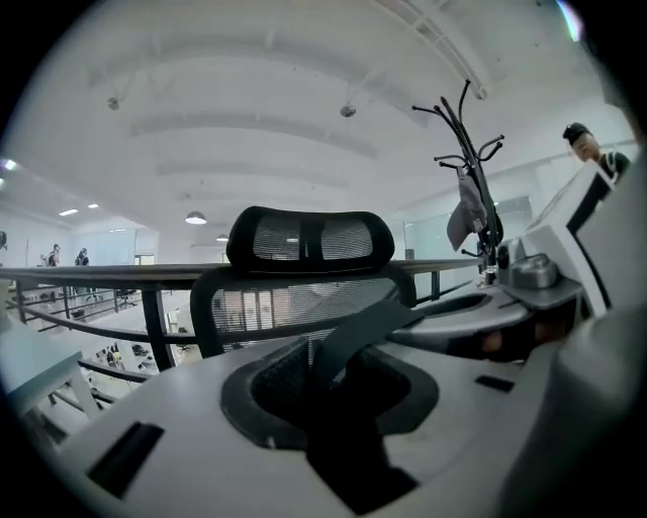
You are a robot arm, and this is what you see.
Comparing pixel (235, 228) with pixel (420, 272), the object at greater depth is pixel (420, 272).
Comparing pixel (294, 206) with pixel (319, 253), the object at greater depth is pixel (294, 206).
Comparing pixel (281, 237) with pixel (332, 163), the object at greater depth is pixel (332, 163).
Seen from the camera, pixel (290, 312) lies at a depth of 30.7 centimeters.
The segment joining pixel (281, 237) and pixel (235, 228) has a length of 9.8 centimeters.
